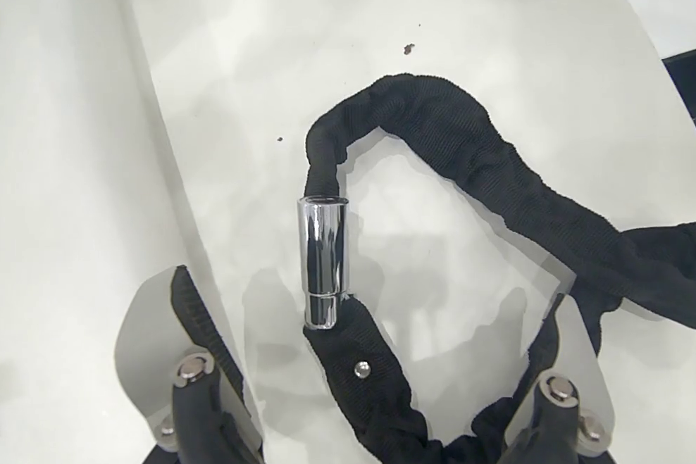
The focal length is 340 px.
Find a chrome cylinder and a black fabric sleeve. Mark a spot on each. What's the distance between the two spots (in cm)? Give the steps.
Chrome cylinder: pixel (323, 266), depth ≈ 12.3 cm
Black fabric sleeve: pixel (513, 196), depth ≈ 14.0 cm
Difference in the image plane ≈ 8.2 cm
Depth difference = 14.0 - 12.3 = 1.7 cm
Distance = √(difference in the image plane² + depth difference²) = √(8.2² + 1.7²) = 8.4 cm
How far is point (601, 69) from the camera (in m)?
0.170
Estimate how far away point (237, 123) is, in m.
0.170
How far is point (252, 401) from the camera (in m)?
0.154
